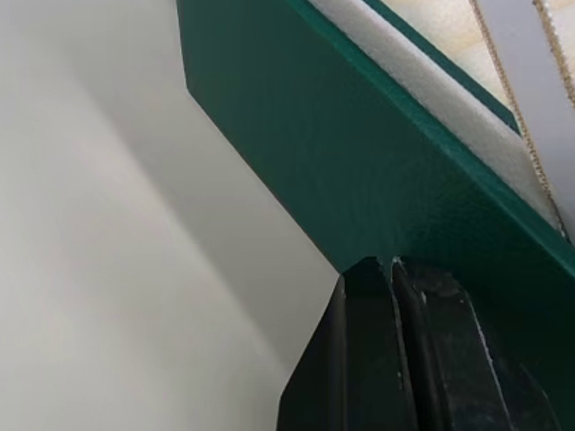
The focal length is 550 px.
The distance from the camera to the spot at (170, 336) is 11.8 centimeters.
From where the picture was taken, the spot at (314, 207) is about 12.3 centimeters away.
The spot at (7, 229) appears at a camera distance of 13.0 centimeters.
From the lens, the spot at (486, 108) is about 7.3 centimeters away.
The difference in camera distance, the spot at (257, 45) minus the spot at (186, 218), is -2.3 centimeters.
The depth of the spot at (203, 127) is 15.1 centimeters.
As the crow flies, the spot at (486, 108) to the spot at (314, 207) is 5.5 centimeters.
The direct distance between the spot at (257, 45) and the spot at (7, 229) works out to 7.1 centimeters.
